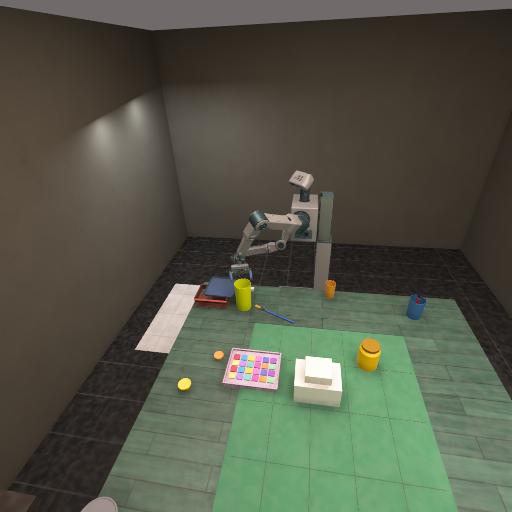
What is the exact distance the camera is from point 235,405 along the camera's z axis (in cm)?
145.7

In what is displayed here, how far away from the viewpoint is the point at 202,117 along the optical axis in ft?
11.64

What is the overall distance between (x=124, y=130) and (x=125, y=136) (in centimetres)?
5.1

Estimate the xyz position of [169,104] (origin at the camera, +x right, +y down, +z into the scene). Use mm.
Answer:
(-986, -1726, 3531)

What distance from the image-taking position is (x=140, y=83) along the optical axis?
3018 millimetres

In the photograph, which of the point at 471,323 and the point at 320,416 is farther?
the point at 471,323

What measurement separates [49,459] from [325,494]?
1.83 metres

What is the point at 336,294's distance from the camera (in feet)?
6.92

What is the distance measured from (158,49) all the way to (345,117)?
209.8cm

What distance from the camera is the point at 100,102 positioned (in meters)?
2.46

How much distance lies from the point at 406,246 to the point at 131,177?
335.7 centimetres

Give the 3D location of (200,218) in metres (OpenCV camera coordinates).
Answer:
(-0.764, -0.516, 4.265)

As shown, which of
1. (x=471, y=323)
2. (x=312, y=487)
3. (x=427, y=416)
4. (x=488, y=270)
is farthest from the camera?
(x=488, y=270)

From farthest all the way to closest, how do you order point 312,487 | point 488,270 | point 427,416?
point 488,270
point 427,416
point 312,487

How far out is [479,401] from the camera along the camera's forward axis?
1430 millimetres

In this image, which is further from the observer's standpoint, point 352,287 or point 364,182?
point 364,182

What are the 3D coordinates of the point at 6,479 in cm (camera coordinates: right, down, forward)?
(-147.9, 132.5, 183.6)

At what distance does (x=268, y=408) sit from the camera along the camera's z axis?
4.685 ft

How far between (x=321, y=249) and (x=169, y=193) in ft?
7.26

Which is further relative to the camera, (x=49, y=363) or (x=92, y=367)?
(x=92, y=367)

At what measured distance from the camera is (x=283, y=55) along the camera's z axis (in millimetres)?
3106

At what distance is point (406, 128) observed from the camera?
3.28 meters

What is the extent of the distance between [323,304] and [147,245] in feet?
6.92
